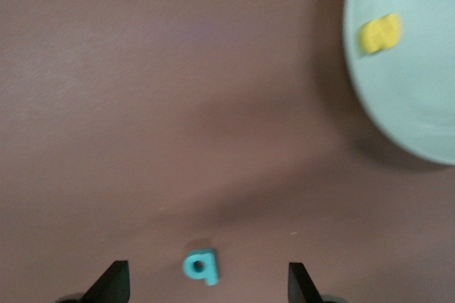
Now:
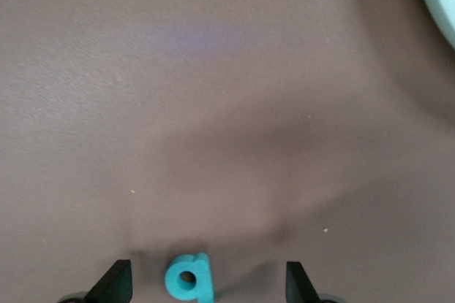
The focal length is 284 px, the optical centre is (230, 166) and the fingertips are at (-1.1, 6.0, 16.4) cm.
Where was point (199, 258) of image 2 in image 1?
[207, 252]
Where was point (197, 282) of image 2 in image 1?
[205, 267]
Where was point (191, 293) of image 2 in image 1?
[200, 274]
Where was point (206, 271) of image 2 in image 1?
[212, 260]
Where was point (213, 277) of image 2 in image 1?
[217, 263]
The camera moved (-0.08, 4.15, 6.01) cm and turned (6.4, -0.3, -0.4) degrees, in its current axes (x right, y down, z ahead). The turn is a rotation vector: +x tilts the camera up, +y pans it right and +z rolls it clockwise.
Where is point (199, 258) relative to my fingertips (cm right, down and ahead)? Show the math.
Same point in image 1: (207, 252)
Lens distortion: small
With the camera's turn undone = (207, 252) rotated by (-6.4, 0.3, 0.4) degrees = (207, 288)
Parallax in y = 288 - 258 = 30 px
Pixels from centre = 288 - 166 = 122 px
Depth = (focal length · move down - pixels from centre · move ahead) / parallax = (284 · 4.15 - 122 · 6.01) / 30 = (1178.6 - 733.22) / 30 = 445.38 / 30 = 14.8 cm
Right of the camera = (x - centre x) · depth / focal length = (199 - 230) · 14.8 / 284 = -1.6 cm
Down from the camera = (y - centre y) · depth / focal length = (258 - 166) · 14.8 / 284 = 4.8 cm
Offset = (right, down, depth) - fingertips = (-1.6, 4.8, 14.8) - (-1.1, 6.0, 16.4) = (-0.5, -1.2, -1.6) cm
Would closing now pinch that exact spot? maybe
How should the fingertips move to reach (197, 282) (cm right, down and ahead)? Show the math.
Same point in image 1: (205, 267)
Lens distortion: small
With the camera's turn undone = (205, 267) rotated by (-6.4, 0.3, 0.4) degrees = (204, 304)
Parallax in y = 304 - 282 = 22 px
Pixels from centre = 304 - 166 = 138 px
Depth = (focal length · move down - pixels from centre · move ahead) / parallax = (284 · 4.15 - 138 · 6.01) / 22 = (1178.6 - 829.38) / 22 = 349.22 / 22 = 15.9 cm
Right of the camera = (x - centre x) · depth / focal length = (197 - 230) · 15.9 / 284 = -1.8 cm
Down from the camera = (y - centre y) · depth / focal length = (282 - 166) · 15.9 / 284 = 6.5 cm
Offset = (right, down, depth) - fingertips = (-1.8, 6.5, 15.9) - (-1.1, 6.0, 16.4) = (-0.7, 0.5, -0.5) cm
Would closing now pinch that exact spot? yes
